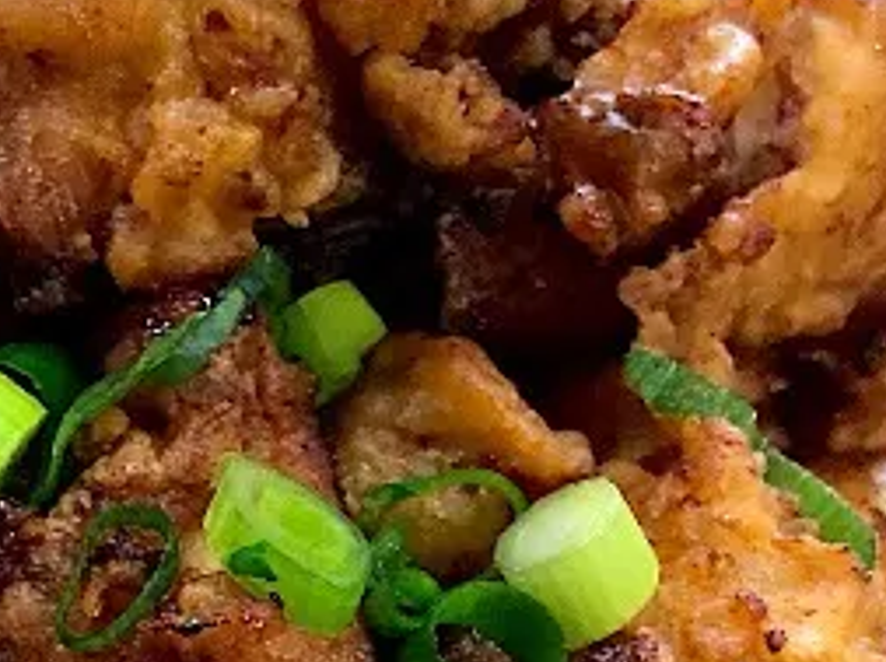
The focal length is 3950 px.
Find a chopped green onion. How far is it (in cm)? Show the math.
Position in the image: (162, 362)
Edges: (33, 488), (281, 260)
Size in pixels = √((281 − 33)² + (488 − 260)²) = 337 px
Real size ≈ 2.1 cm
Depth = focal length × real size / size in pixels = 3950 × 2.1 / 337 = 24.6 cm
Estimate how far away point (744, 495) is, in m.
0.245
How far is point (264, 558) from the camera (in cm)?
23.8
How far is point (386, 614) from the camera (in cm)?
24.4
